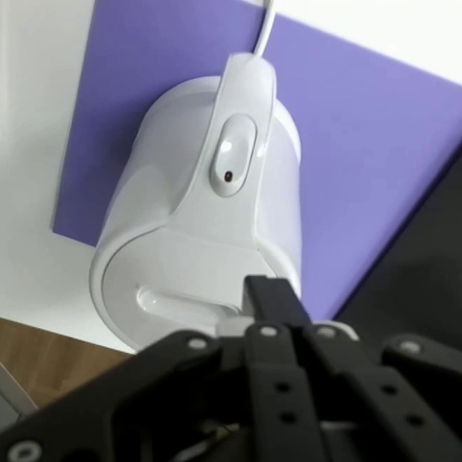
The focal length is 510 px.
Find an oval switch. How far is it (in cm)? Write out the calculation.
Position in the image: (234, 154)
Edge pixels: (220, 196), (245, 116)
Apparent size = sqrt((245 - 220)**2 + (196 - 116)**2) = 84 px
Real size ~ 4.0 cm
Distance from the camera = focal length * real size / apparent size = 510 * 4.0 / 84 = 24.3 cm
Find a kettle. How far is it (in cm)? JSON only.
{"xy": [192, 262], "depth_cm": 27.3}
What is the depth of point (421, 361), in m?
0.115
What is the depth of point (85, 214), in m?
0.491
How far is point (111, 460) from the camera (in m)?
0.087
